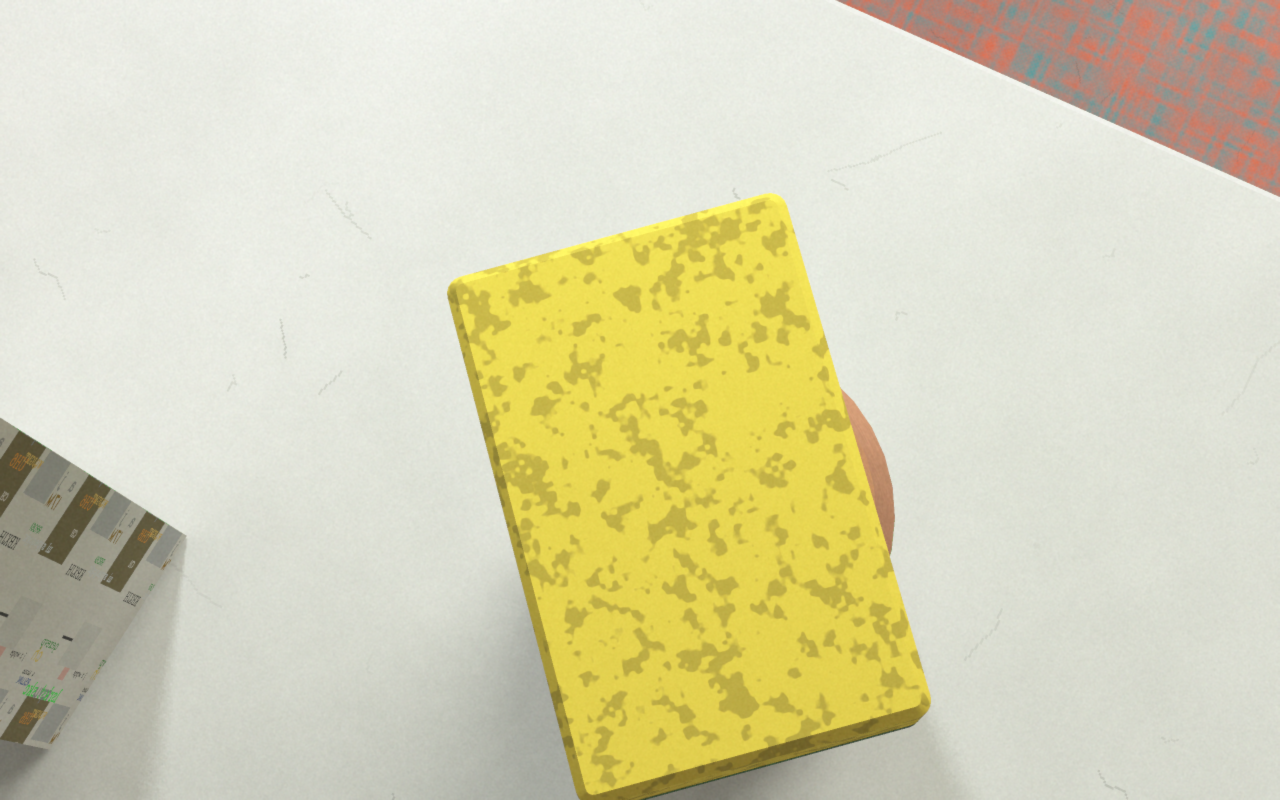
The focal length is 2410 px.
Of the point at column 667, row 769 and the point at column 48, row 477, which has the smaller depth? The point at column 667, row 769 sits closer.
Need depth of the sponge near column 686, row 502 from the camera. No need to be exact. Depth: 46 cm.
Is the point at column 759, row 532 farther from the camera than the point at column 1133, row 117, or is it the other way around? The point at column 1133, row 117 is more distant.
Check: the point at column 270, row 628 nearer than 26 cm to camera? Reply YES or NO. NO.
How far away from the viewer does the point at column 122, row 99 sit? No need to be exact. The point at column 122, row 99 sits about 66 cm away.
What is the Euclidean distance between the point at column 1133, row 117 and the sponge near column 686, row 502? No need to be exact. Around 91 cm, point to point.
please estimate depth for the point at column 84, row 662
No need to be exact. Maybe 61 cm.
